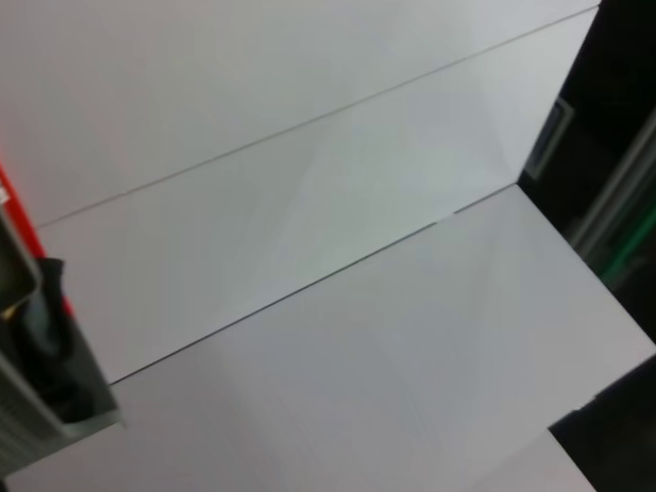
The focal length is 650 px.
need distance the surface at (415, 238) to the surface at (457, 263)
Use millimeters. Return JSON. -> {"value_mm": 87}
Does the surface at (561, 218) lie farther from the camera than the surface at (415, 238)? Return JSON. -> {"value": true}
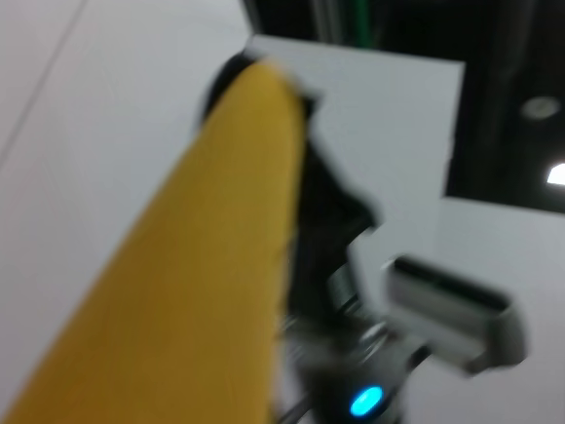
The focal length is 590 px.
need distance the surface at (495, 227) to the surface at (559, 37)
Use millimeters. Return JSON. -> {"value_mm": 1985}
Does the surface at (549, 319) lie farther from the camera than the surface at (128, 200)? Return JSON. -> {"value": true}
